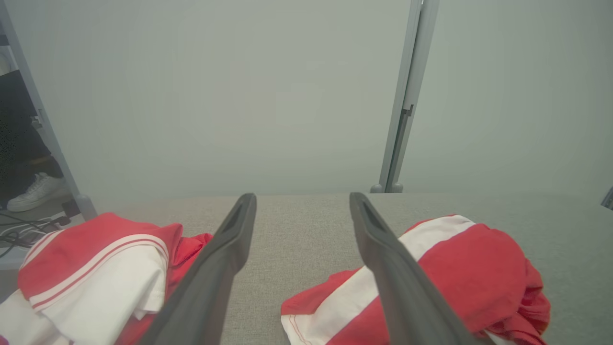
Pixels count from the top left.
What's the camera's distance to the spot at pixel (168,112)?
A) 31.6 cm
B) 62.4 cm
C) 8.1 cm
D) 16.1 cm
B
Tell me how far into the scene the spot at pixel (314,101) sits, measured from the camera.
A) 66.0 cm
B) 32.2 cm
A
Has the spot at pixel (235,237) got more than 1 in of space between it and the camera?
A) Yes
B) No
A
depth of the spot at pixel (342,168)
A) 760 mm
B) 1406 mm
A
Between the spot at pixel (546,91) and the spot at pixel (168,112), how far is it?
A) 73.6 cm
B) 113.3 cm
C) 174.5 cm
B
